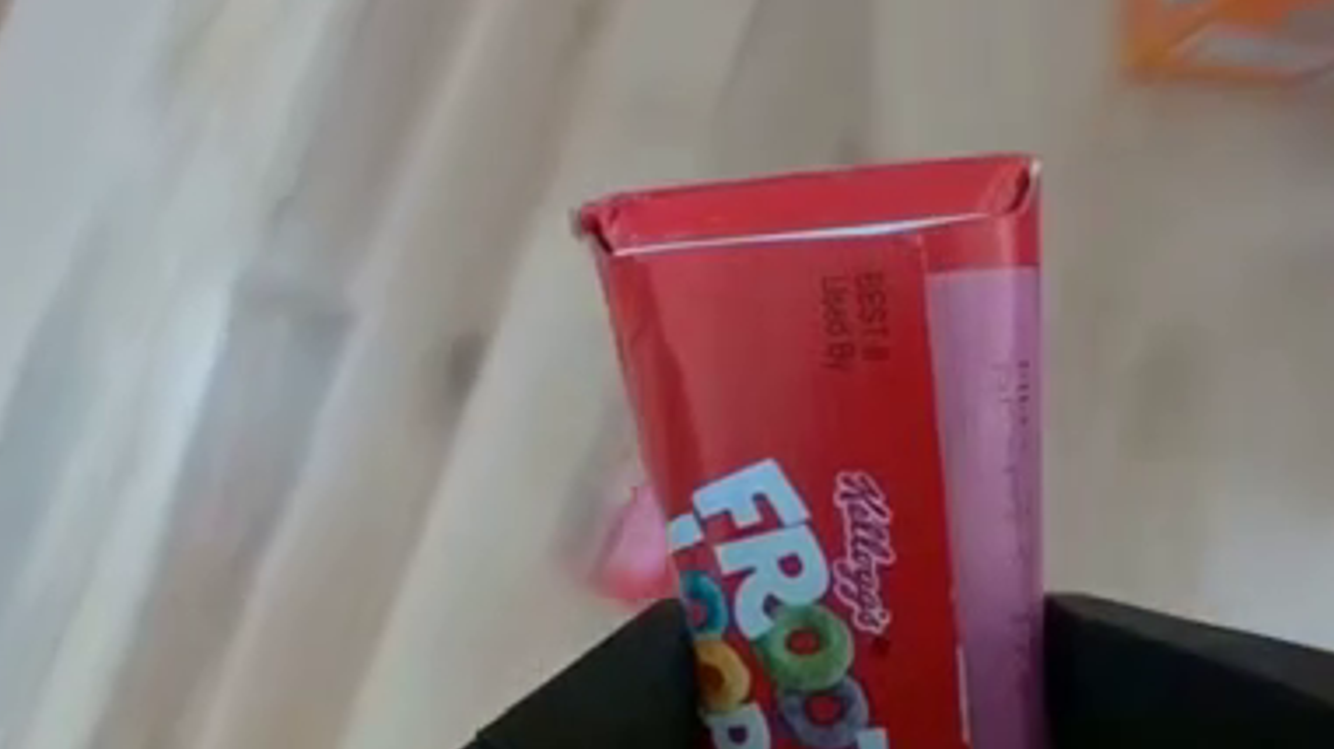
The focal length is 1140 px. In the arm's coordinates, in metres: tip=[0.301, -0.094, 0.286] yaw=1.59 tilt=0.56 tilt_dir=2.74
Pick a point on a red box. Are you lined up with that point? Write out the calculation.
Red box: pixel (852, 565)
Where the gripper would land: (863, 651)
Error right in the image ≈ -0.007 m
Error up in the image ≈ 0.007 m
Image right, in the arm's axes = (cos(yaw), sin(yaw)) = (cos(1.59), sin(1.59)) = (-0.019, 1.000)
Image up, in the arm's axes = (-sin(yaw), cos(yaw)) = (-1.000, -0.019)
Move = error right × image right + error up × image up = -0.007 × (-0.019, 1.000) + 0.007 × (-1.000, -0.019) = (-0.007, -0.007) m
Goal = tip + move = (0.301, -0.094) + (-0.007, -0.007) = (0.294, -0.101) m
Distance to move = √((-0.007)² + (-0.007)²) = 0.010 m
Lined up (within 0.02 m)? 0.010 < 0.02, so yes
